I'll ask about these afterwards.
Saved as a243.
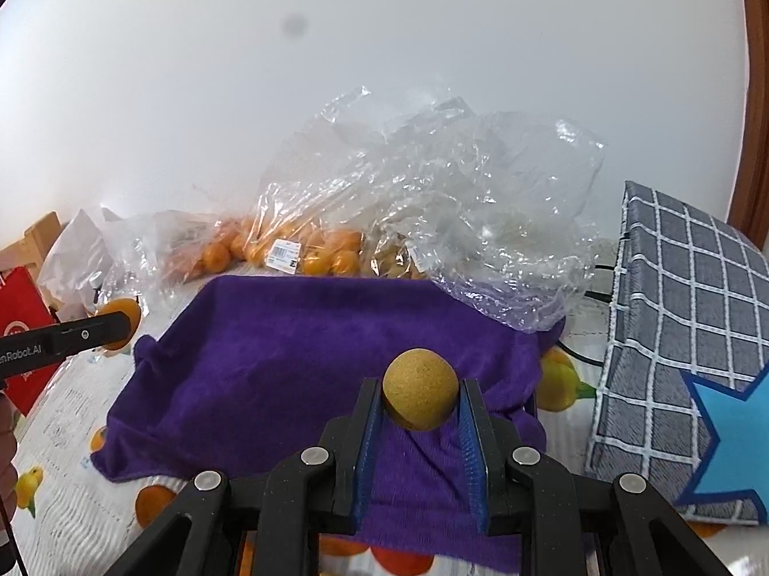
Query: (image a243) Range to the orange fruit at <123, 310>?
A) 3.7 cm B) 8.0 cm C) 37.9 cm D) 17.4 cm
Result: D)
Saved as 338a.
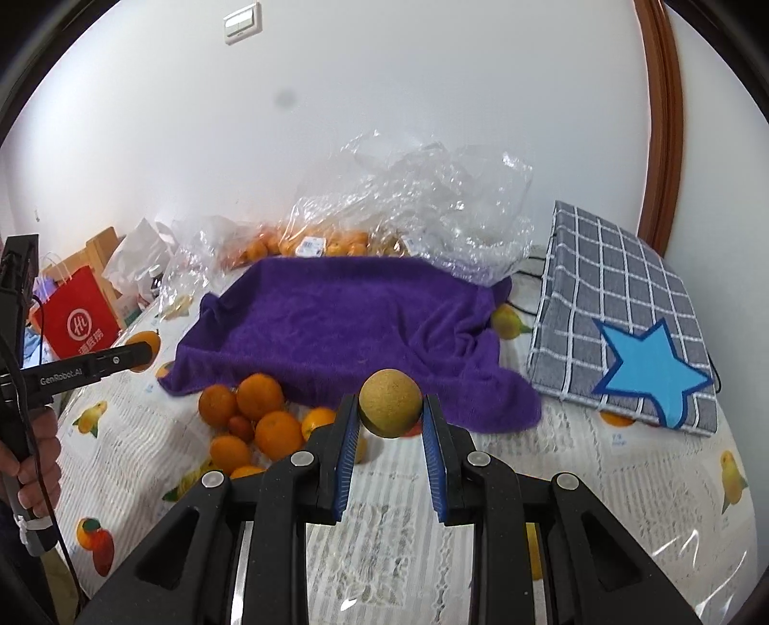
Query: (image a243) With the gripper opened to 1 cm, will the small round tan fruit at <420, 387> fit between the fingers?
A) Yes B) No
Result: B)
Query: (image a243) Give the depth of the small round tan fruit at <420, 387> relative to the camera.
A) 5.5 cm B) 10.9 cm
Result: B)
